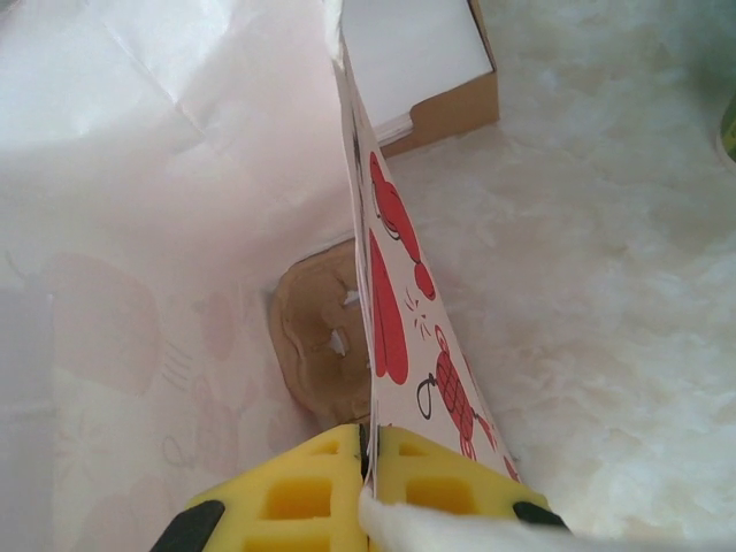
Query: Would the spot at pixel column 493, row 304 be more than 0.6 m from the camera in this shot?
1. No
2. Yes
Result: 1.
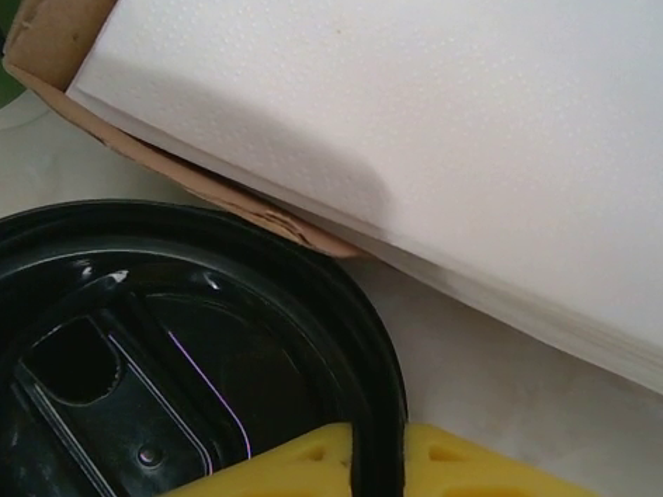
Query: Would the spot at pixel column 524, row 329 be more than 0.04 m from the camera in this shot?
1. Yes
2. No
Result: 1.
